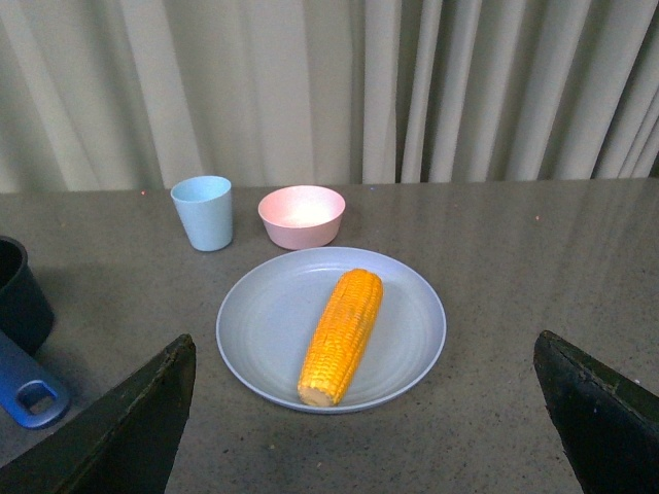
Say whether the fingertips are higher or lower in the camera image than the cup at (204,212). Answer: The fingertips are lower in the camera image.
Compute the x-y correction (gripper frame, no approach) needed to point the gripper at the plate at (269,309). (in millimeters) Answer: Aligning the claw with the plate at (269,309) in the gripper's frame takes 74 mm to the left and 204 mm down.
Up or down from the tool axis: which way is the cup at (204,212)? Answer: In the gripper's frame, pointing straight at the cup at (204,212) requires the gripper to move down.
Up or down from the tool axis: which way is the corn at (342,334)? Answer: In the tool frame, the vertical direction toward the corn at (342,334) is down.
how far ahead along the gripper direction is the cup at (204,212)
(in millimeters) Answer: The axial distance from the jaws to the cup at (204,212) is 385 mm.
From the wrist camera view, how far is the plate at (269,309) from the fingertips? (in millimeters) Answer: The plate at (269,309) lies roughly 349 mm from the fingertips.
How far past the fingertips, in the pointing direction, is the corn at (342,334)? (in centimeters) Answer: Along the gripper's pointing direction, the corn at (342,334) lies ahead of the fingertips by 19.5 cm.
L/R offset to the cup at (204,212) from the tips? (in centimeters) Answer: Measured sideways from the fingers, the position of the cup at (204,212) is 16.4 cm to the left.
